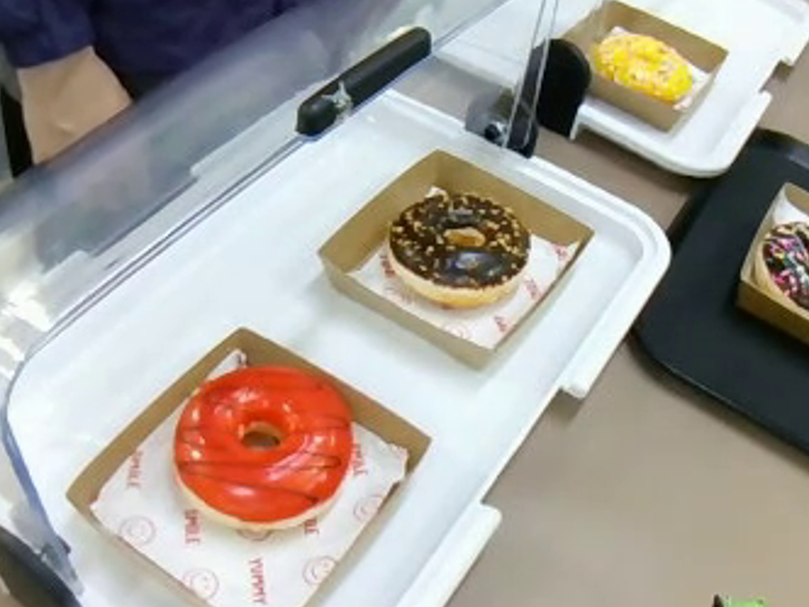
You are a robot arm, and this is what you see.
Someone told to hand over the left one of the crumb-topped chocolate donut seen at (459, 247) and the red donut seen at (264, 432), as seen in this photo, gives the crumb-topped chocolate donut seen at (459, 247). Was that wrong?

yes

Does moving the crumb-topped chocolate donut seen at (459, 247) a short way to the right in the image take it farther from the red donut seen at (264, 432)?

yes

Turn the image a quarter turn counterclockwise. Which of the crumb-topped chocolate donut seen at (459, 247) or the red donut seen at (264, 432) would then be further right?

the red donut

